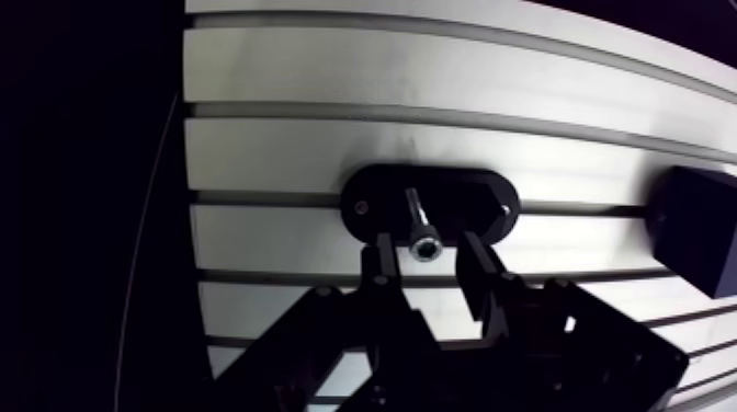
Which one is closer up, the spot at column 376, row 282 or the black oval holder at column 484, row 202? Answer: spot at column 376, row 282
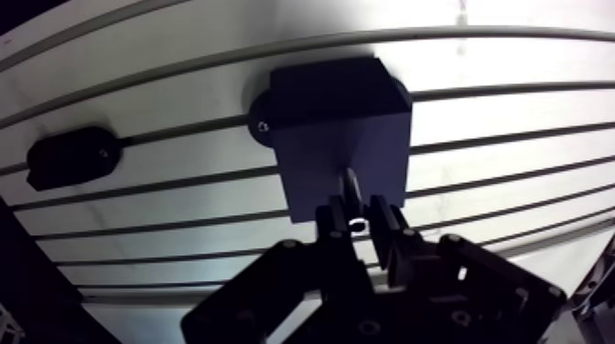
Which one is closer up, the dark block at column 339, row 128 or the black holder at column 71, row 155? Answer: dark block
